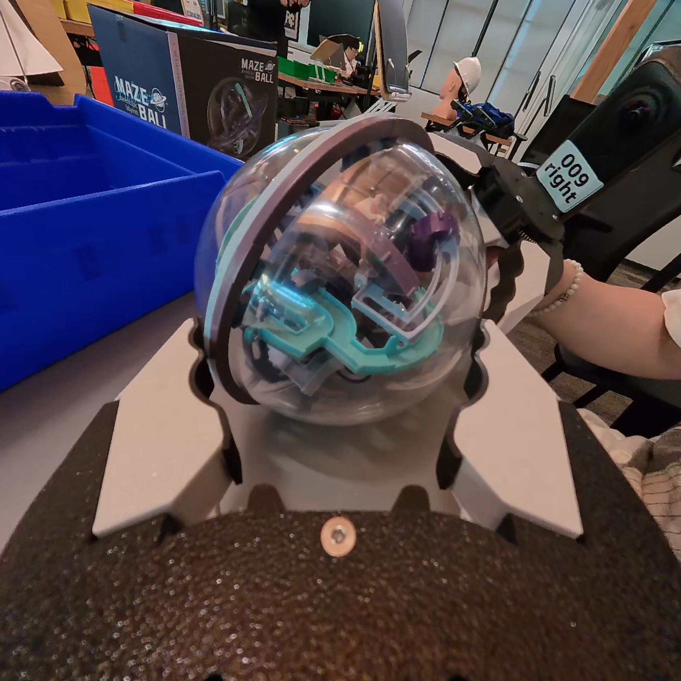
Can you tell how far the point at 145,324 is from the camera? approx. 23.2 cm
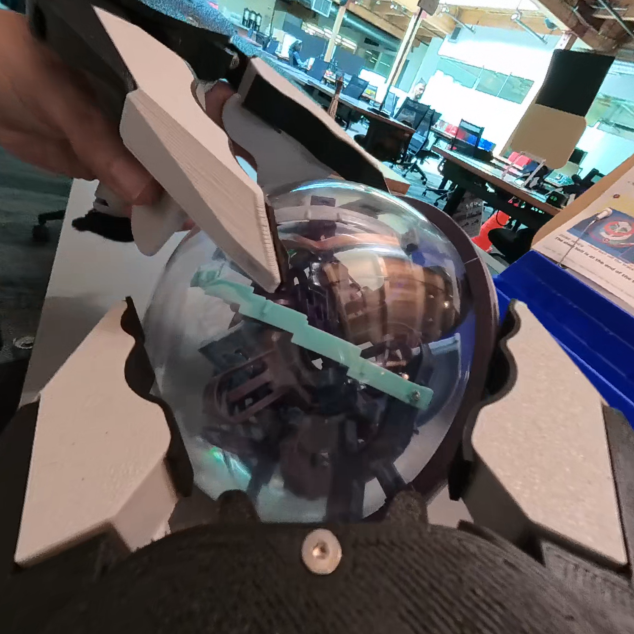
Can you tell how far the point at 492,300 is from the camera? approx. 11.4 cm
